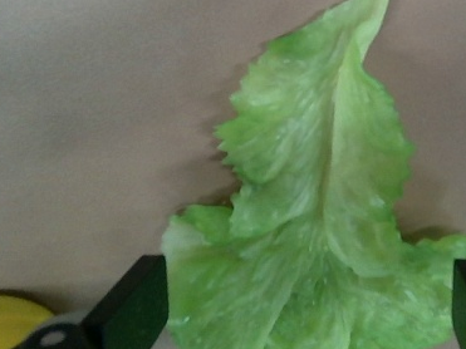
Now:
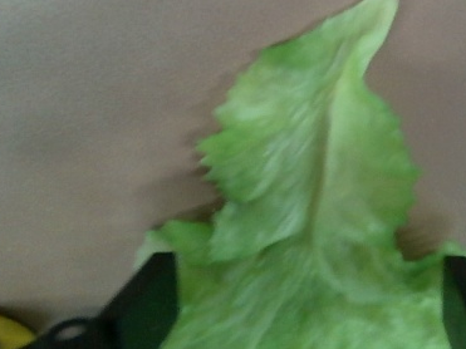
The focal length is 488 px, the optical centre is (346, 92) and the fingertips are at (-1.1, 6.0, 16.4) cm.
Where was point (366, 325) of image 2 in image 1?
[380, 296]
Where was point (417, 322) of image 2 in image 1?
[429, 293]
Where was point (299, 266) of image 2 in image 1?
[312, 243]
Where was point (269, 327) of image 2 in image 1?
[287, 300]
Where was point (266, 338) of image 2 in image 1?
[286, 311]
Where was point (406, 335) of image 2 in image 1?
[419, 305]
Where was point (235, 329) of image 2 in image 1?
[257, 302]
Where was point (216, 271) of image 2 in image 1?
[236, 249]
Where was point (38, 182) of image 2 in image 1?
[67, 174]
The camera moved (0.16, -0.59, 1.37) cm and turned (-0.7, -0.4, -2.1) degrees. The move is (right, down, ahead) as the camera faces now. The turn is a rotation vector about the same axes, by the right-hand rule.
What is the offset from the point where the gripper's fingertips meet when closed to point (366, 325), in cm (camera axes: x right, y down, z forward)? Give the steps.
In image 1: (380, 296)
Lens distortion: small
With the camera's turn undone = (380, 296) rotated by (0.7, 0.4, 2.1) degrees = (376, 290)
Shift in y = 290 − 325 = -35 px
Pixels from centre = 290 − 92 = 198 px
Depth = (focal length × move down − pixels from centre × move ahead) / shift = (488 × (-0.59) − 198 × 1.37) / (-35) = (-287.92 − 271.26) / (-35) = -559.18 / (-35) = 16.0 cm
Right of the camera = (x − centre x) × depth / focal length = (366 − 346) × 16.0 / 488 = 0.7 cm
Down from the camera = (y − centre y) × depth / focal length = (325 − 92) × 16.0 / 488 = 7.6 cm
Offset = (right, down, depth) − fingertips = (0.7, 7.6, 16.0) − (-1.1, 6.0, 16.4) = (1.8, 1.6, -0.4) cm
Is that point where the fingertips would close? maybe
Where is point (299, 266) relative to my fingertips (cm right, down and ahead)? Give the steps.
In image 1: (312, 243)
Lens distortion: small
With the camera's turn undone = (312, 243) rotated by (0.7, 0.4, 2.1) degrees = (310, 235)
Shift in y = 235 − 266 = -31 px
Pixels from centre = 235 − 92 = 143 px
Depth = (focal length × move down − pixels from centre × move ahead) / shift = (488 × (-0.59) − 143 × 1.37) / (-31) = (-287.92 − 195.91) / (-31) = -483.83 / (-31) = 15.6 cm
Right of the camera = (x − centre x) × depth / focal length = (299 − 346) × 15.6 / 488 = -1.5 cm
Down from the camera = (y − centre y) × depth / focal length = (266 − 92) × 15.6 / 488 = 5.6 cm
Offset = (right, down, depth) − fingertips = (-1.5, 5.6, 15.6) − (-1.1, 6.0, 16.4) = (-0.4, -0.4, -0.8) cm
Is that point where the fingertips would close? yes
